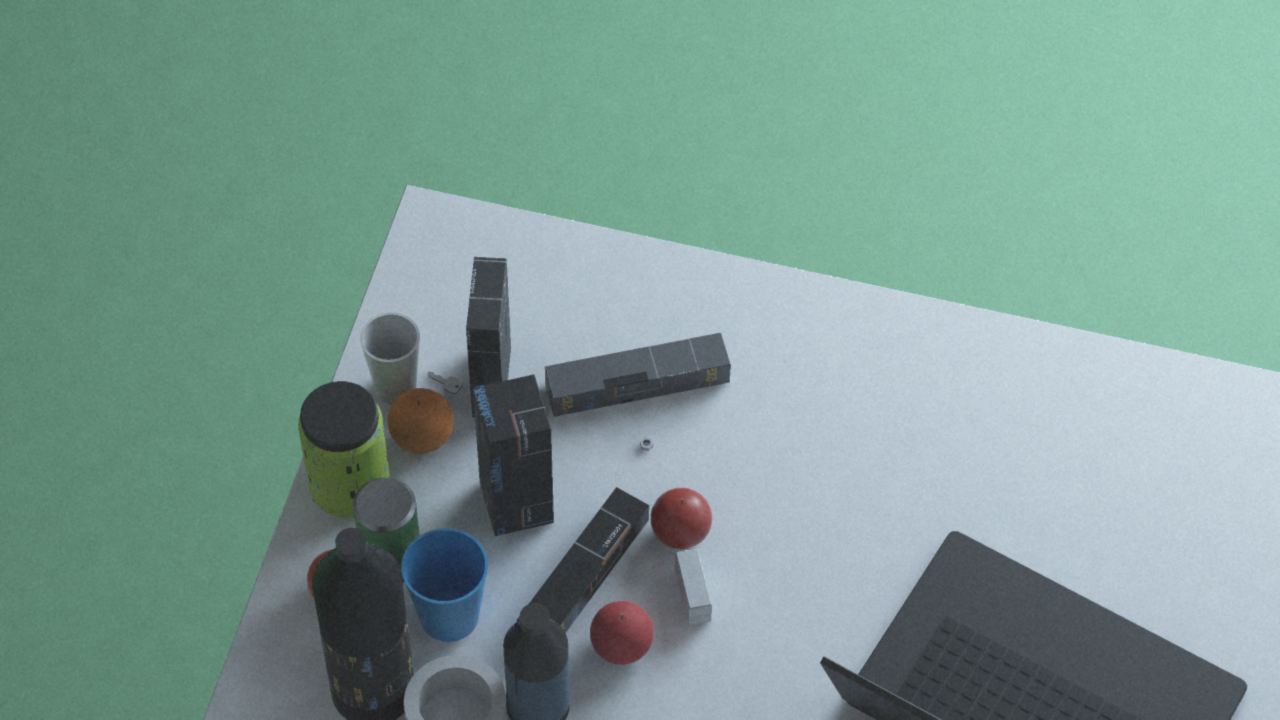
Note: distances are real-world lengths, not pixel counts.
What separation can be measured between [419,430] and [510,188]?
1299mm

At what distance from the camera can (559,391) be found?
311.6cm

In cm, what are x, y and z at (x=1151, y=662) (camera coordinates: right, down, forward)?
(53.8, 31.8, 296.8)

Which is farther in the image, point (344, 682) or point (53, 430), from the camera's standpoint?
point (53, 430)

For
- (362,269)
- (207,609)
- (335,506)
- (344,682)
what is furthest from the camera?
(362,269)

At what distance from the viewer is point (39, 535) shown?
3972 mm

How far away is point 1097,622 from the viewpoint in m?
2.99

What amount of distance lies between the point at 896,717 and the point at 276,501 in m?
1.42

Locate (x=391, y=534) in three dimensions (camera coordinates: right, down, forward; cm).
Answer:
(-25.8, 18.1, 292.9)

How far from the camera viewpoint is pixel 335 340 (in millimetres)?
4159

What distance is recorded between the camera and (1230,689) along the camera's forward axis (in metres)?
2.95

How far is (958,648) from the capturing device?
297.3cm

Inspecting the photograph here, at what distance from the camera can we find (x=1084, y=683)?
2.95 m

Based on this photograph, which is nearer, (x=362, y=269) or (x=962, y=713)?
(x=962, y=713)

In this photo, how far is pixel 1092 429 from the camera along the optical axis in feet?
10.30

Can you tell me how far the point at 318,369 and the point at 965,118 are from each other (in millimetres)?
1088

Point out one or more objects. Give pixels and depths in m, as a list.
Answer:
- box (592, 557): 3.005 m
- cup (391, 354): 3.145 m

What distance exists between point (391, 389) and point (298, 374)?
40.78 inches
